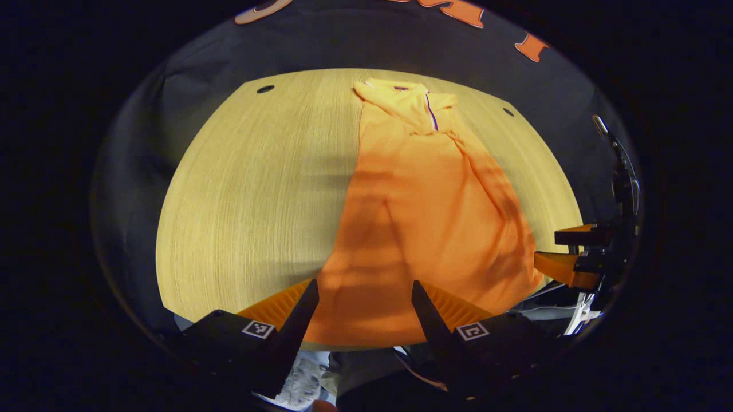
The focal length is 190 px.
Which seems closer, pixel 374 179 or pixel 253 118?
pixel 374 179

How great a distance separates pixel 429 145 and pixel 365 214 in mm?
193

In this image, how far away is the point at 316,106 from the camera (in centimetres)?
35.4

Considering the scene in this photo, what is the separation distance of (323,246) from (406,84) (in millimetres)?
541

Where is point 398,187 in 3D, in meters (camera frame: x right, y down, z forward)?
(0.046, -0.038, 0.258)

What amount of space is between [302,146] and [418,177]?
207mm

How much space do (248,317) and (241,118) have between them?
19.53 inches

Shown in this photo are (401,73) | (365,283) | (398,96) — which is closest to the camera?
(365,283)

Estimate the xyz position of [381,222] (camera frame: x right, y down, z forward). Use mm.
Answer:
(19, 17, 236)

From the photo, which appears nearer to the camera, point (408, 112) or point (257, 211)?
point (257, 211)

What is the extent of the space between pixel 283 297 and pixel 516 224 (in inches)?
13.86

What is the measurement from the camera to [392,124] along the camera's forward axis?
325mm

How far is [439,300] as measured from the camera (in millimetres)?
108

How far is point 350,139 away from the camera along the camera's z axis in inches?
11.93

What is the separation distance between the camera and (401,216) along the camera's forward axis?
24.0 cm

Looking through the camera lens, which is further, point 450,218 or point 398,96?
point 398,96

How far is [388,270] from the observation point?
20.7 centimetres

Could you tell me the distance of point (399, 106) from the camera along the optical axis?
0.358 metres

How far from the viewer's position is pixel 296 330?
0.078m

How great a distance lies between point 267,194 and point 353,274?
181 mm

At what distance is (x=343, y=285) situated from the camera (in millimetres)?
197

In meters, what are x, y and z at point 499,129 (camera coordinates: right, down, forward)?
(0.386, -0.267, 0.379)

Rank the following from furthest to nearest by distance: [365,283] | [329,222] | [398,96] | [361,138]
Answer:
[398,96] → [361,138] → [329,222] → [365,283]
